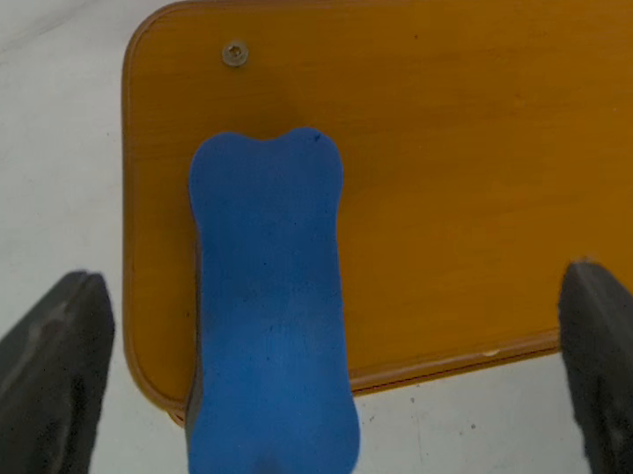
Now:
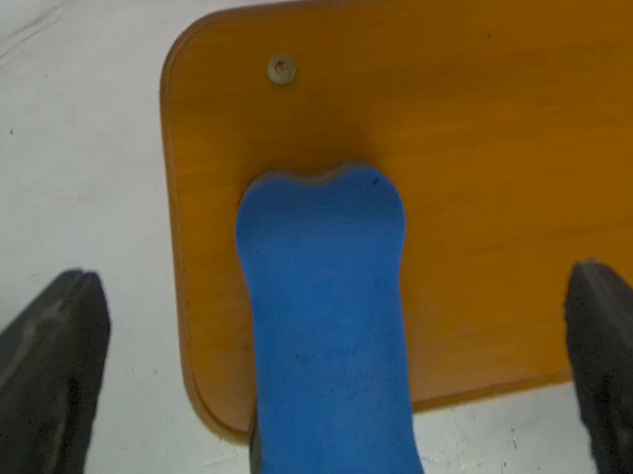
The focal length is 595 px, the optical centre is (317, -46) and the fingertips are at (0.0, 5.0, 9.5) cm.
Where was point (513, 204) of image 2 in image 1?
[437, 183]
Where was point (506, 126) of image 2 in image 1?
[431, 113]
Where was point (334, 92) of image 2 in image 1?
[282, 77]
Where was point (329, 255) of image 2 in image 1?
[274, 201]
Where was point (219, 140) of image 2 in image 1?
[175, 114]
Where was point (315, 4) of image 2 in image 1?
[267, 1]
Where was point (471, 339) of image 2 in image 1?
[399, 311]
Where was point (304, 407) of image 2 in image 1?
[245, 343]
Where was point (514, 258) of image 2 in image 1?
[437, 232]
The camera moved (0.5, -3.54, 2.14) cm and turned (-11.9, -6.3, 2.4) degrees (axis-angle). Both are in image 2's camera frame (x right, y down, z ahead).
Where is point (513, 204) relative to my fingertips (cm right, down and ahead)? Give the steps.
In image 1: (437, 183)
Lens distortion: small
Without the rotation = (437, 183) rotated by (11.9, 6.3, -2.4) degrees = (505, 48)
Parallax in y = 48 - 204 = -156 px
Pixels from centre = 48 - (-46) = 94 px
Depth = (focal length * move down - pixels from centre * move ahead) / parallax = (595 * (-3.54) - 94 * 2.14) / (-156) = (-2106.3 - 201.16) / (-156) = -2307.46 / (-156) = 14.8 cm
Right of the camera: about 4.8 cm
Down from the camera: about 5.8 cm
Offset = (right, down, depth) - fingertips = (4.8, 5.8, 14.8) - (0.0, 5.0, 9.5) = (4.8, 0.8, 5.3) cm
If I closed now, would that point be between the fingertips? no
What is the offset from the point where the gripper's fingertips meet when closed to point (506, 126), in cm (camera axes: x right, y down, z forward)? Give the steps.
In image 1: (431, 113)
Lens distortion: small
Without the rotation = (431, 113) rotated by (11.9, 6.3, -2.4) degrees = (500, -18)
Parallax in y = -18 - 126 = -144 px
Pixels from centre = -18 - (-46) = 28 px
Depth = (focal length * move down - pixels from centre * move ahead) / parallax = (595 * (-3.54) - 28 * 2.14) / (-144) = (-2106.3 - 59.92) / (-144) = -2166.22 / (-144) = 15.0 cm
Right of the camera: about 4.8 cm
Down from the camera: about 4.1 cm
Offset = (right, down, depth) - fingertips = (4.8, 4.1, 15.0) - (0.0, 5.0, 9.5) = (4.8, -0.9, 5.5) cm
If I closed now, would that point be between the fingertips? no
